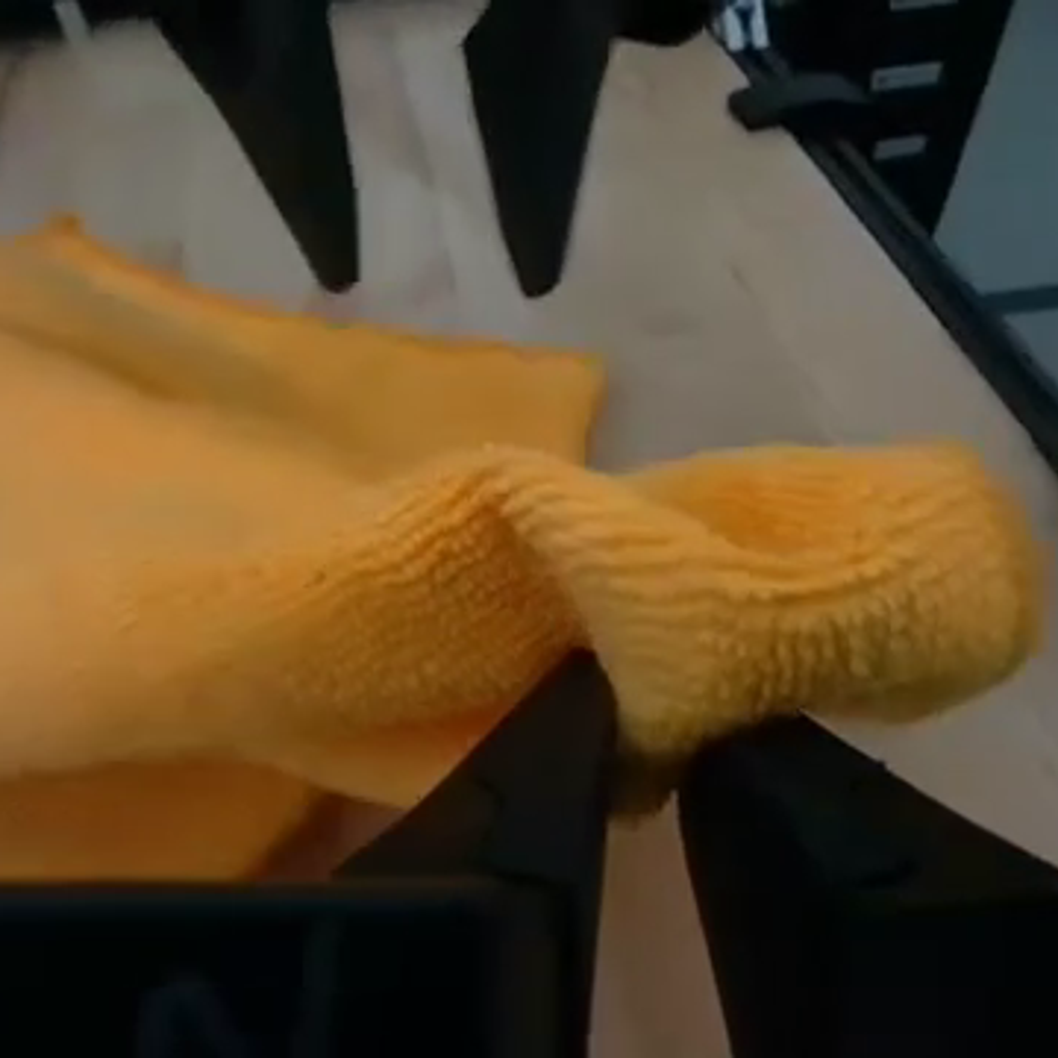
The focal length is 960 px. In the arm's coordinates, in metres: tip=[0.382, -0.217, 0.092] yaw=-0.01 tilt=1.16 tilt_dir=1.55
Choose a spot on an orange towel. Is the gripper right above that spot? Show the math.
Orange towel: at (636, 709)
Spot straight below the gripper: (657, 702)
Offset right in the image ≈ -0.004 m
Offset up in the image ≈ -0.013 m
Image right, in the arm's axes = (cos(yaw), sin(yaw)) = (cos(-0.01), sin(-0.01)) = (1.000, -0.010)
Image up, in the arm's axes = (-sin(yaw), cos(yaw)) = (0.010, 1.000)
Move = offset right * image right + offset up * image up = -0.004 * (1.000, -0.010) + (-0.013) * (0.010, 1.000) = (-0.004, -0.013) m
New position = tip + move = (0.382, -0.217) + (-0.004, -0.013) = (0.378, -0.230) m
Distance to move = sqrt((-0.004)^2 + (-0.013)^2) = 0.014 m
Lined up (within 0.02 m)? 0.014 < 0.02, so yes
